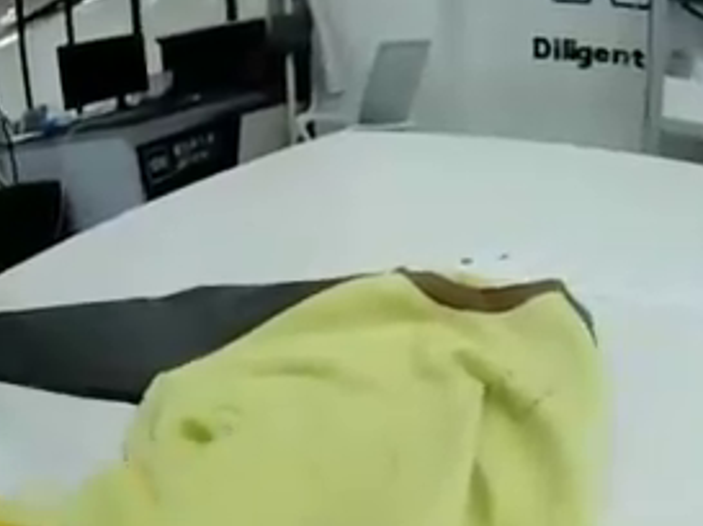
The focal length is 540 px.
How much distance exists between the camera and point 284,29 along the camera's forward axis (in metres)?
2.455

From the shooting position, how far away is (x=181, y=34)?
3.486 metres

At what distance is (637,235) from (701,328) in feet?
0.620

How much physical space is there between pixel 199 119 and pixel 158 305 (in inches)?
79.25

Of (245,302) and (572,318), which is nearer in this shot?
(572,318)

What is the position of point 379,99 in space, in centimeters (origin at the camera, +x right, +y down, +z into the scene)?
(11.4, -70.0, 225.0)

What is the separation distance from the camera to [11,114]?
516.8cm

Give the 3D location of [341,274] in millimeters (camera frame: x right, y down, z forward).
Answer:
(-8, 10, 448)

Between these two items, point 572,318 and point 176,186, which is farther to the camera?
point 176,186

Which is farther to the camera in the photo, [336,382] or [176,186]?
[176,186]

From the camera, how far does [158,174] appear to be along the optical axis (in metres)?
2.139

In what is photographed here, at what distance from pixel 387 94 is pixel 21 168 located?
1.815 metres

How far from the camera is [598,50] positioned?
2208mm

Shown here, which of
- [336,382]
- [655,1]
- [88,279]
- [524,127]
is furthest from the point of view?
[524,127]

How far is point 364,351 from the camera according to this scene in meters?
0.320

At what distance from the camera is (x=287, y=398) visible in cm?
28.1

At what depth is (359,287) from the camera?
1.195ft

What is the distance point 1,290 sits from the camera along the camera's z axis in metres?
0.494

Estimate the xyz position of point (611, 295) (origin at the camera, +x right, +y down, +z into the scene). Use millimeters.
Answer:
(198, 21, 382)

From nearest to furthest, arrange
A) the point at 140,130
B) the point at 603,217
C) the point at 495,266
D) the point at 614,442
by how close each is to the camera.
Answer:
the point at 614,442, the point at 495,266, the point at 603,217, the point at 140,130

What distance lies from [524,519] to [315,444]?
0.326 ft

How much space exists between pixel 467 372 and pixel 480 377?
1.1cm

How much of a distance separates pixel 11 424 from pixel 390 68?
217.4cm
